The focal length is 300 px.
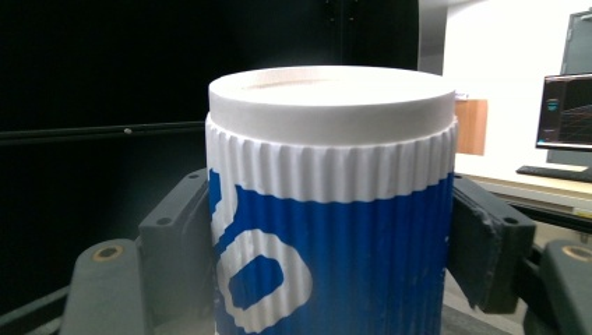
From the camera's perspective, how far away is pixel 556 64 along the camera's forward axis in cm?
377.1

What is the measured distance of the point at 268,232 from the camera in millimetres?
63

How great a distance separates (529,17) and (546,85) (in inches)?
132.13

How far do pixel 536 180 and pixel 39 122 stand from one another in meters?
1.911

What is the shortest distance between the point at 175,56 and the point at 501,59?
14.880ft

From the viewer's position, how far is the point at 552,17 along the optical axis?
376.2 centimetres

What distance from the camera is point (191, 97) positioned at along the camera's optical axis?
1.211 metres

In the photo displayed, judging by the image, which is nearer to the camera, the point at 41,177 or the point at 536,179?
the point at 41,177

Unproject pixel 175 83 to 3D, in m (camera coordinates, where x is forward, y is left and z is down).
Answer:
(1.161, 0.461, -0.323)

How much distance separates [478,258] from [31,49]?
1.227 m

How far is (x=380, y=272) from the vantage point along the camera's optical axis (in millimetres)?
64

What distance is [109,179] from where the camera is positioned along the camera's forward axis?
1.077 metres

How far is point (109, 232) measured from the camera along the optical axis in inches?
43.48

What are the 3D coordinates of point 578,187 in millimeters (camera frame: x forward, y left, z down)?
(1222, -1149, 84)

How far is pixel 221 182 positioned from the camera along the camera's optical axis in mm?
67

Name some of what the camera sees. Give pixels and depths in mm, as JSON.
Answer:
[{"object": "monitor", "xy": [566, 105], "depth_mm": 1450}]

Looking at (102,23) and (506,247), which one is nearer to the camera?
(506,247)
